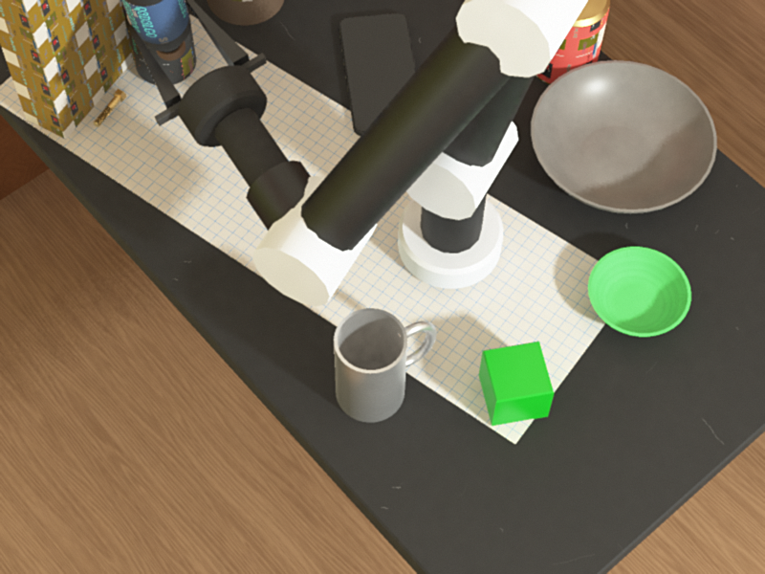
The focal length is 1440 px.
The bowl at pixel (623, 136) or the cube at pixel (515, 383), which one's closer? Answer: The cube.
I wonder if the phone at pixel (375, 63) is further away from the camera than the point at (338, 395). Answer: Yes.
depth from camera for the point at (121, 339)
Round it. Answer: ~232cm.
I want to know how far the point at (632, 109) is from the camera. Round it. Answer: ~154cm.
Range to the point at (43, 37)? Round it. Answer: ~139cm.
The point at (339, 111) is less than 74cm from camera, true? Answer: No.
